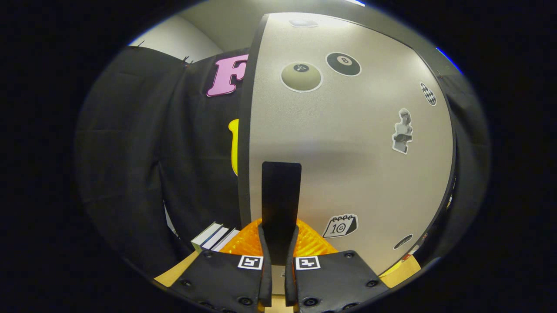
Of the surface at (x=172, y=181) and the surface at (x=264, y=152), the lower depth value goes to the surface at (x=264, y=152).
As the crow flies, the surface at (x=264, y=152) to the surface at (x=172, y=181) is 832 mm.
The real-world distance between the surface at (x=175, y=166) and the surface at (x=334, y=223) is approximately 840 mm.
